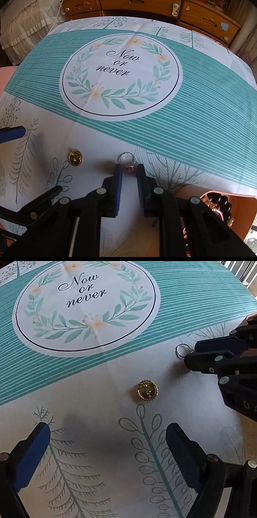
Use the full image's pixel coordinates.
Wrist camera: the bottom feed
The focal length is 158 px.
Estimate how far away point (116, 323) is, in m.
0.16
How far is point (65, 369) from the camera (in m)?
0.15
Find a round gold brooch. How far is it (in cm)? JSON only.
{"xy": [147, 390], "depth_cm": 13.7}
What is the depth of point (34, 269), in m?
0.21
